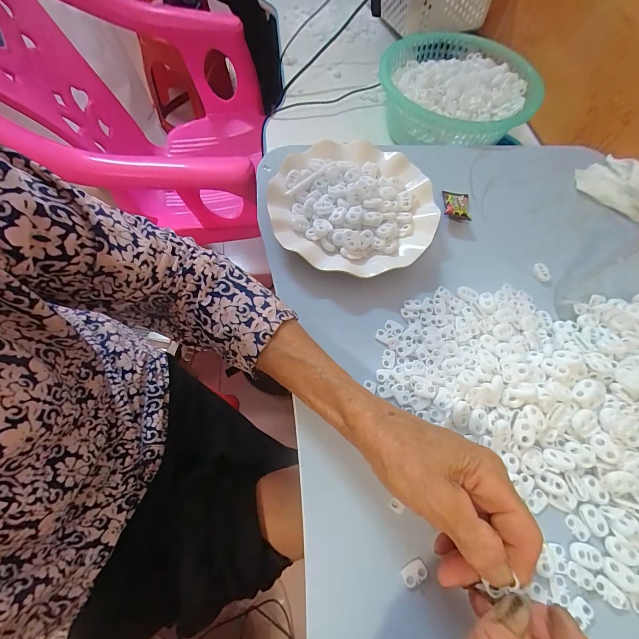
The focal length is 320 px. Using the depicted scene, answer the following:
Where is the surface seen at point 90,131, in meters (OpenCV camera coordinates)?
(-0.503, -0.415, 0.689)

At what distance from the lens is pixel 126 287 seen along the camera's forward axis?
247 mm

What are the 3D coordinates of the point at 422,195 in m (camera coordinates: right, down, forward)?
(0.117, -0.142, 0.362)

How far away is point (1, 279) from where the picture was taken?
0.182 metres

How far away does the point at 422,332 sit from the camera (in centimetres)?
31.2

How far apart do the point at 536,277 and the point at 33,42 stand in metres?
0.975

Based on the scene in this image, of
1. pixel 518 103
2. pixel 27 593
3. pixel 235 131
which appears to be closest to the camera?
pixel 27 593

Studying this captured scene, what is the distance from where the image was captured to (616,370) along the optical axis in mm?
285

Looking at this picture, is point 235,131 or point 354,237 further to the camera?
point 235,131

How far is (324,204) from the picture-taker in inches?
13.53

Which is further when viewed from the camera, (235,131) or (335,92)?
(235,131)

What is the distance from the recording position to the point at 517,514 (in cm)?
18.3

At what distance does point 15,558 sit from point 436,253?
43.9cm

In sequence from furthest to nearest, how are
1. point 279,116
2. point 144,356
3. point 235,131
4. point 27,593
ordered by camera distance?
point 235,131 → point 279,116 → point 144,356 → point 27,593

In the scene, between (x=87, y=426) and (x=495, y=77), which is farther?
(x=495, y=77)

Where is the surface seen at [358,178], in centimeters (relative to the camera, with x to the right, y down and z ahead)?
(4.3, -15.9, 35.5)

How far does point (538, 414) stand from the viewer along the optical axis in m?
0.271

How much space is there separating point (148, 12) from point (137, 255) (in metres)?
0.880

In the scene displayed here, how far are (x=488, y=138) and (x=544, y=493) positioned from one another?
1.506 feet

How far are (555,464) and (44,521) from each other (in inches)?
15.76

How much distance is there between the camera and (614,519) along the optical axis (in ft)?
0.819

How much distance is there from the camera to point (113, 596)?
31.3cm

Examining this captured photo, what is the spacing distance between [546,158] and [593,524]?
16.90 inches
